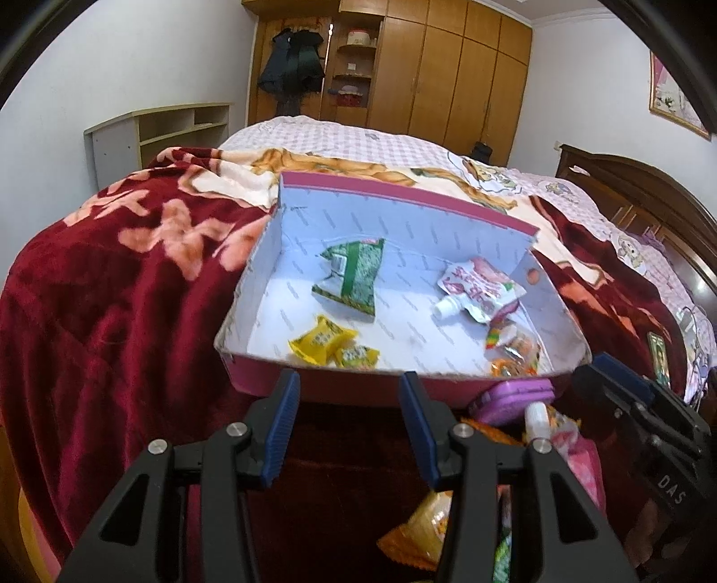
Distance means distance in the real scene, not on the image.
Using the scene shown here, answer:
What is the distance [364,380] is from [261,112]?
11.849ft

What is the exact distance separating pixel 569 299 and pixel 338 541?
35.0 centimetres

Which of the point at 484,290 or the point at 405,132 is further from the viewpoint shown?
the point at 405,132

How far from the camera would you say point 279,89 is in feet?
7.552

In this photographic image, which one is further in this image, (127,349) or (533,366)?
(533,366)

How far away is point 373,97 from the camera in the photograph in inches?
82.63

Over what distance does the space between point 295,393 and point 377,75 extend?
9.626 ft

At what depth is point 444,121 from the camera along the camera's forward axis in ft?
7.216

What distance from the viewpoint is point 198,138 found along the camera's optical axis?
1407mm

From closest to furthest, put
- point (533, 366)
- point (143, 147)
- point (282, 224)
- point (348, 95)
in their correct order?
point (533, 366) → point (282, 224) → point (143, 147) → point (348, 95)

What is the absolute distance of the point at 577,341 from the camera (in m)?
0.184

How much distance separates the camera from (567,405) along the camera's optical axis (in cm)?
18.1

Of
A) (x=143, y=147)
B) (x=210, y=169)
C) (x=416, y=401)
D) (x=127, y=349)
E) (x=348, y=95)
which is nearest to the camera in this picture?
(x=416, y=401)

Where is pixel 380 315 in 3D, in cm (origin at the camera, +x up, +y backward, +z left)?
(-0.8, -23.4, -2.8)

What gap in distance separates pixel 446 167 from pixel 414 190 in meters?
0.666

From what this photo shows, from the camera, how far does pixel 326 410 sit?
16.2cm

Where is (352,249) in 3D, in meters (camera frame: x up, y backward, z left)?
(0.047, -0.221, -0.004)

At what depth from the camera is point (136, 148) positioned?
804mm

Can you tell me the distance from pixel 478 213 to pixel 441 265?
0.075 meters

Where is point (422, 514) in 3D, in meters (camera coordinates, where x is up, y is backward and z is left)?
(-0.103, -0.105, -0.038)

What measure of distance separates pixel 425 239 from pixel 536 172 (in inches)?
105.37

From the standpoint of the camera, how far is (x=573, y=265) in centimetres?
43.0

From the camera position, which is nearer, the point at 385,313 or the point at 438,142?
the point at 385,313
